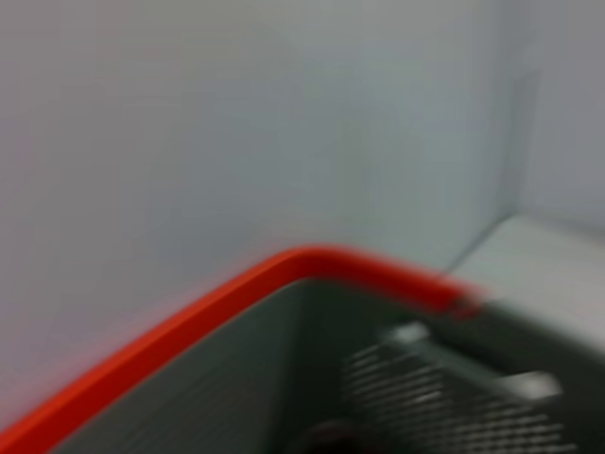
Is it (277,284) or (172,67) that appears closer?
(172,67)

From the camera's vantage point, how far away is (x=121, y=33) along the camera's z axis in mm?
298

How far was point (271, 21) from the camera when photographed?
38.0 cm

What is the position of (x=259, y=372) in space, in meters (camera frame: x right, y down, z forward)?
(-0.029, 0.110, 0.450)

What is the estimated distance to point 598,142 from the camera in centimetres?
71.9

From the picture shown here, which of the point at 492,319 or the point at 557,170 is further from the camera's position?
the point at 557,170

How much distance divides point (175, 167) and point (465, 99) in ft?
1.467

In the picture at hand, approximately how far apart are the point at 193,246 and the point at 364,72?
22.0cm

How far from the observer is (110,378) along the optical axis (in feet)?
1.098

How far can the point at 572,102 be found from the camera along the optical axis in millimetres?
712

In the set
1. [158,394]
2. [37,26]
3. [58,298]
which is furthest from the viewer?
[158,394]

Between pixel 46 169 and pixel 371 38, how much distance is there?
11.79 inches

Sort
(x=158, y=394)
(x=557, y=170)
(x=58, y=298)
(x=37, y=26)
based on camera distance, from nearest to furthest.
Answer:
1. (x=37, y=26)
2. (x=58, y=298)
3. (x=158, y=394)
4. (x=557, y=170)

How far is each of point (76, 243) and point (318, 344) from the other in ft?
0.676

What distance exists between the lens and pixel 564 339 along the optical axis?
1.114ft

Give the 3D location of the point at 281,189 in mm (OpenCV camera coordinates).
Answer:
(-11, -31, 436)

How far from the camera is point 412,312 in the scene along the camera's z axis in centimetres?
39.1

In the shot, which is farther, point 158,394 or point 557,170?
point 557,170

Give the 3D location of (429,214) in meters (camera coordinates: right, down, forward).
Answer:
(0.160, -0.020, 0.691)

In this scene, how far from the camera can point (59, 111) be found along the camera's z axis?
28.3 cm

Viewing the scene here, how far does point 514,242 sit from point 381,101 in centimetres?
37.0

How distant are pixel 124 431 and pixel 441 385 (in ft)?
0.693

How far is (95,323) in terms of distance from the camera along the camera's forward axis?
33.3 centimetres
